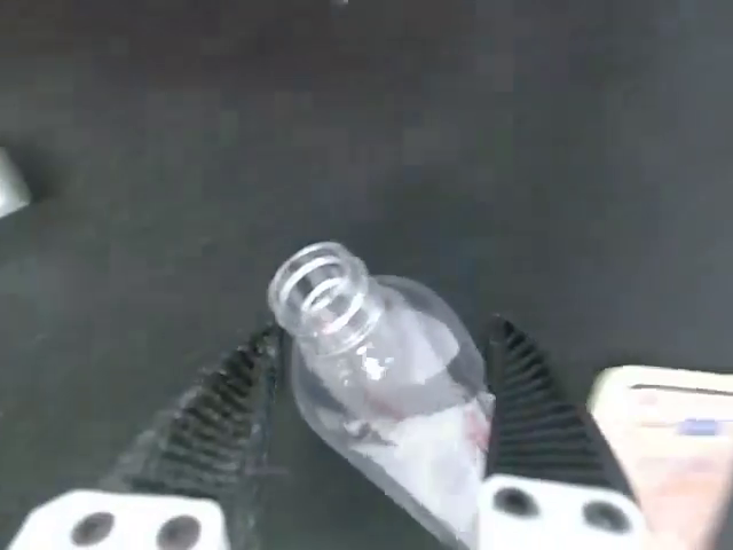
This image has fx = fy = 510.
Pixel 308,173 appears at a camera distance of 5.6 inches.
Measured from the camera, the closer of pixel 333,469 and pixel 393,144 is pixel 393,144.
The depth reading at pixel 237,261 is 5.6 inches.
